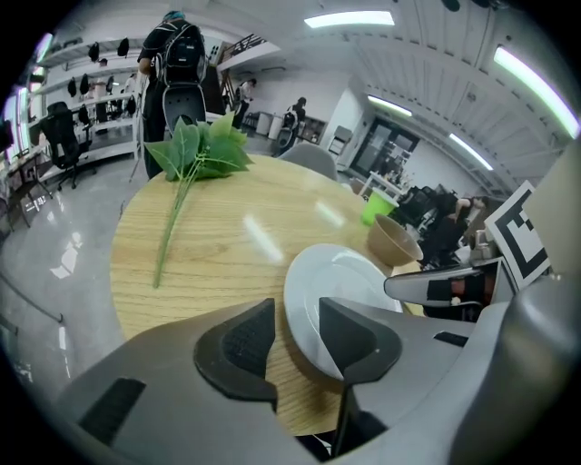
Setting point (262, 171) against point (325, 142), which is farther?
point (325, 142)

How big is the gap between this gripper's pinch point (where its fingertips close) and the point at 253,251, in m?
0.070

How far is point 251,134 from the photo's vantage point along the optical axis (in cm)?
332.6

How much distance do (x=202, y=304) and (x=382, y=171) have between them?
284.2cm

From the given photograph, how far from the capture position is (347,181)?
4.085 metres

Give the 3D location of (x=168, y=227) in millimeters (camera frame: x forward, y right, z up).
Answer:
(112, -130, 5)

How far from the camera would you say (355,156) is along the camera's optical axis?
4.810 m

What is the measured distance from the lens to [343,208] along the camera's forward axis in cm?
32.8

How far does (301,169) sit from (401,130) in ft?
19.211

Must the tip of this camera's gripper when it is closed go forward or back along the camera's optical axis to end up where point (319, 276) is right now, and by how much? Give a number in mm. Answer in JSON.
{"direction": "forward", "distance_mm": 23}

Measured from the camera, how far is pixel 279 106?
3355mm

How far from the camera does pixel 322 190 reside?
0.370m

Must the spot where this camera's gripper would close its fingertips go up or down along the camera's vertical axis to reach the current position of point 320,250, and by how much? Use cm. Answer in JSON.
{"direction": "up", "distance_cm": 3.4}

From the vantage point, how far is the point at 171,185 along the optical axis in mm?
163

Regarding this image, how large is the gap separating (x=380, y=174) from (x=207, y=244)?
2.781 m

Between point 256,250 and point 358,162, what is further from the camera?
point 358,162

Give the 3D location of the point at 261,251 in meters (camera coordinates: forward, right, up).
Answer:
(0.147, -0.036, -0.021)

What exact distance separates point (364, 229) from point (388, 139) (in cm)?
587.8

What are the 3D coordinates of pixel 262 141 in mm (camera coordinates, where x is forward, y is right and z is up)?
(3200, -857, 2407)

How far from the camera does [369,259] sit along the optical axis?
211 mm

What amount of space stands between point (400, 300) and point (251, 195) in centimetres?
25.1

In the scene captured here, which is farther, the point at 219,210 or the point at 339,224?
the point at 339,224

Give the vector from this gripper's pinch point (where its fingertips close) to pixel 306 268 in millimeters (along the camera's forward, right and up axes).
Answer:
(17, 2, 19)

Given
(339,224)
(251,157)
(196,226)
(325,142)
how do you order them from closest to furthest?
1. (196,226)
2. (339,224)
3. (251,157)
4. (325,142)

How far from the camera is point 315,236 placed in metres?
0.201

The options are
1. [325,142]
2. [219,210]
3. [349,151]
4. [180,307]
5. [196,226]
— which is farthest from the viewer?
[349,151]

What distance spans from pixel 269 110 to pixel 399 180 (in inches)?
171.92
